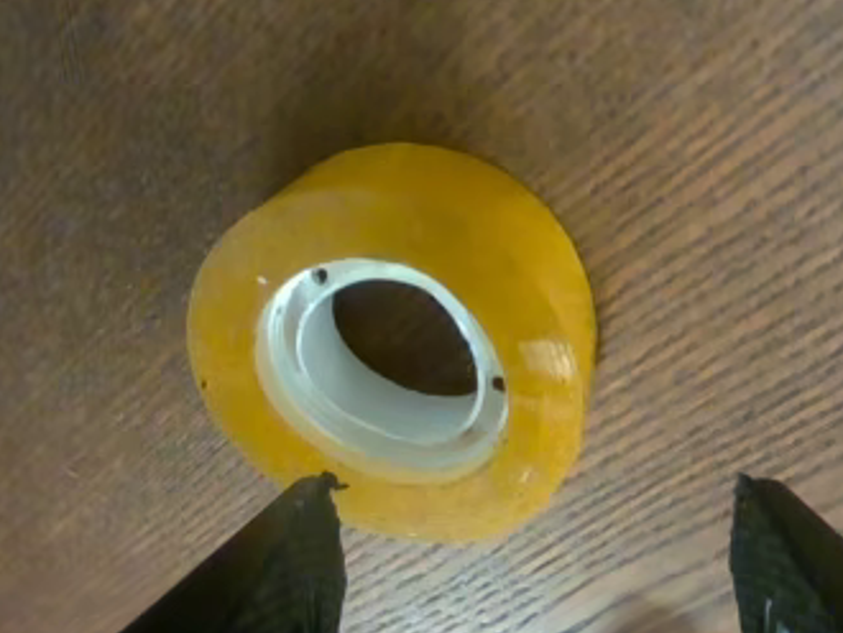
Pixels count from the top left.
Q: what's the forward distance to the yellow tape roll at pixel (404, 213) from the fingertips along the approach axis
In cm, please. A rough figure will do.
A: 2 cm
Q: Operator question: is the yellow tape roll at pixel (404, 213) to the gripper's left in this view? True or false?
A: True
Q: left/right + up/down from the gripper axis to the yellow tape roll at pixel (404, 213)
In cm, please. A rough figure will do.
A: 2 cm to the left, 3 cm up
